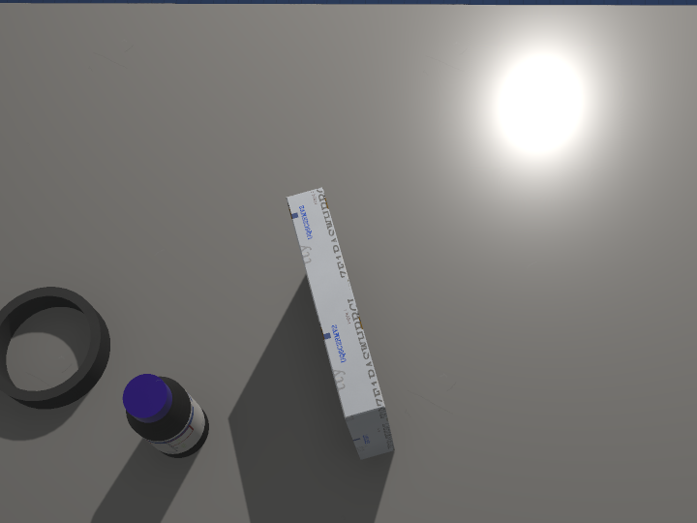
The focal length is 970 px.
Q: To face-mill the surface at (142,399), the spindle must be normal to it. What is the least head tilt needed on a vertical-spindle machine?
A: 0°.
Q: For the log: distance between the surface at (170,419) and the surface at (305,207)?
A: 16.9 centimeters.
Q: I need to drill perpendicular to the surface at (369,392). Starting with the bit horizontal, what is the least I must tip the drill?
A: 90°.
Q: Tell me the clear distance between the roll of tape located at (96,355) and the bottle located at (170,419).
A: 5.6 centimeters.
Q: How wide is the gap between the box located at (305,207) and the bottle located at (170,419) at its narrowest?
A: 10.2 centimeters.
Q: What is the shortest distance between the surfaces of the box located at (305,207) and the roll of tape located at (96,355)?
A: 16.5 centimeters.
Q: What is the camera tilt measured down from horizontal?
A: 66°.
